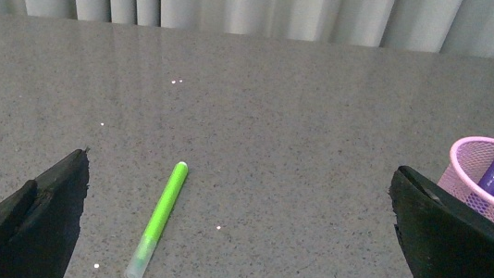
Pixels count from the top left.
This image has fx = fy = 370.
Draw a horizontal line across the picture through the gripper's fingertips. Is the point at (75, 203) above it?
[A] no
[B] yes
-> A
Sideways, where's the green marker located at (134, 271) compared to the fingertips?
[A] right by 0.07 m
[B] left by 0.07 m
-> B
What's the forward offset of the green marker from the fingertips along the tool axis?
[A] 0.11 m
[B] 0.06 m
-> A
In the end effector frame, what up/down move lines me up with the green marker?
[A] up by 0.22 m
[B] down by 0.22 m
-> B
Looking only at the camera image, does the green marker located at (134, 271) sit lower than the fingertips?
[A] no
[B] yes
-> B
